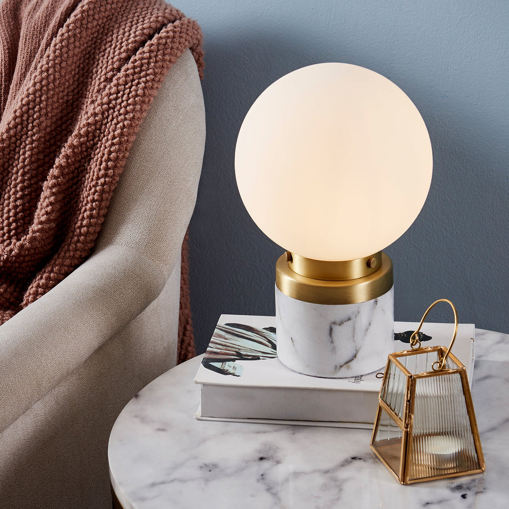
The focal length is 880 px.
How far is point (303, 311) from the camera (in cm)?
89.2
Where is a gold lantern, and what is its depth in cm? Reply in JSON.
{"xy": [426, 414], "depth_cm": 81.7}
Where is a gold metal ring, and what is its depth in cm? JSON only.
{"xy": [416, 341], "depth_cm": 86.9}
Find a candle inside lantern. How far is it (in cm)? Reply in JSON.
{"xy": [442, 451], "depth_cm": 81.4}
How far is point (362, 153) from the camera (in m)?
0.806
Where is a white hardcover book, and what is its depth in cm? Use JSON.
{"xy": [290, 392], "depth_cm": 89.4}
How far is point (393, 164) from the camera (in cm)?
81.5
